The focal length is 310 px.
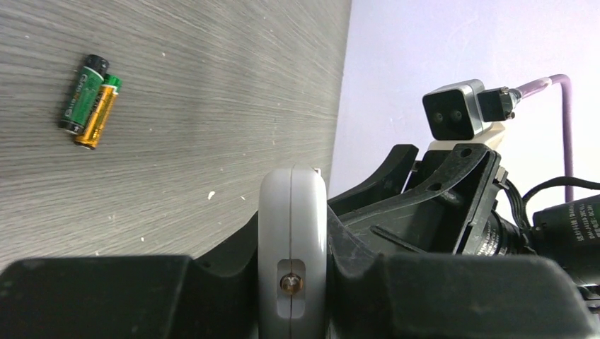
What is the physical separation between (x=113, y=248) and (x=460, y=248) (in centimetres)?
21.8

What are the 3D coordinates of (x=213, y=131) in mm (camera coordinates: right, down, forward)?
(-79, -36, 279)

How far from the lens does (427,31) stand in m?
0.693

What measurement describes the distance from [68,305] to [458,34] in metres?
0.811

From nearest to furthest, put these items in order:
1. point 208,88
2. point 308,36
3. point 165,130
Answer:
point 165,130 < point 208,88 < point 308,36

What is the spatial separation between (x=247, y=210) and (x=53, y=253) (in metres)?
0.218

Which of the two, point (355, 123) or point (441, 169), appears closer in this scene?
point (441, 169)

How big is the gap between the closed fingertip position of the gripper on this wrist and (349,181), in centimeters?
64.8

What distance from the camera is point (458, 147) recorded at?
198 millimetres

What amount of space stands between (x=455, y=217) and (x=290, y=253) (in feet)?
0.501

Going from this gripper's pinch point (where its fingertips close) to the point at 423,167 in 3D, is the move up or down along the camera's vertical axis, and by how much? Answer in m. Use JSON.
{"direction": "up", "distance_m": 0.021}

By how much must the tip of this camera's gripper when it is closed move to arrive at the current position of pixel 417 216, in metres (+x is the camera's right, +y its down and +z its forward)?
(0.074, 0.010, 0.036)

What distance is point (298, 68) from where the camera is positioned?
0.458m

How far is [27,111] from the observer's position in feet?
0.460

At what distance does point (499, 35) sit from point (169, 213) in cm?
74.8

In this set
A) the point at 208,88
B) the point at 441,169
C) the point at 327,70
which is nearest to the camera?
the point at 441,169

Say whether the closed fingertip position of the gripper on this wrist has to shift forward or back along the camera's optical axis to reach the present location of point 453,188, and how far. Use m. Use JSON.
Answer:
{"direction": "forward", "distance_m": 0.041}

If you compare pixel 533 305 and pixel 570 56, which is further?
pixel 570 56

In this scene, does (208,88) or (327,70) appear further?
(327,70)

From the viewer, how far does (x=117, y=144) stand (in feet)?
0.613

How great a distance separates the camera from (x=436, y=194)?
179mm

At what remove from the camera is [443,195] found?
183 mm

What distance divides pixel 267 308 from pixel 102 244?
0.551 feet

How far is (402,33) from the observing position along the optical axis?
2.324 feet

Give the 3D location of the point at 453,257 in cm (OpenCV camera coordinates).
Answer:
(1.8, 1.0, 3.5)

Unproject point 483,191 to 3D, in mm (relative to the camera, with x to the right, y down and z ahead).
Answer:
(111, 13, 183)

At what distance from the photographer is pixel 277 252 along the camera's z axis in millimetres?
67
